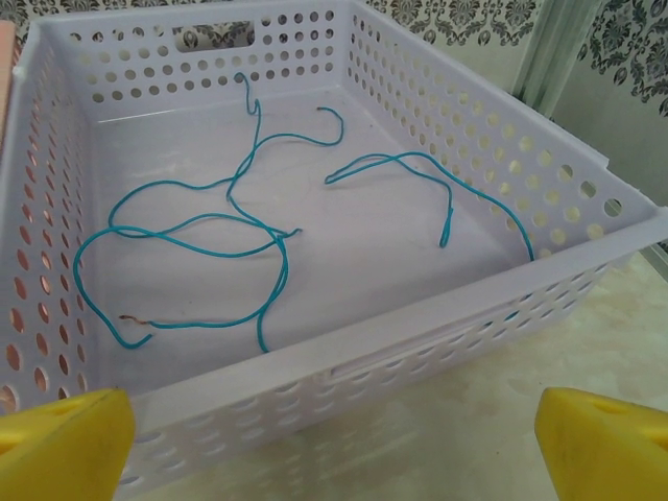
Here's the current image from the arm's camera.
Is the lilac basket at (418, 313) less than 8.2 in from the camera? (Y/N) Y
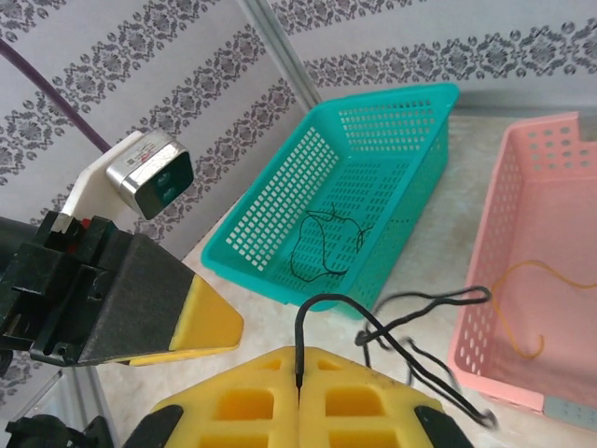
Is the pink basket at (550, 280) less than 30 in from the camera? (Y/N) Y
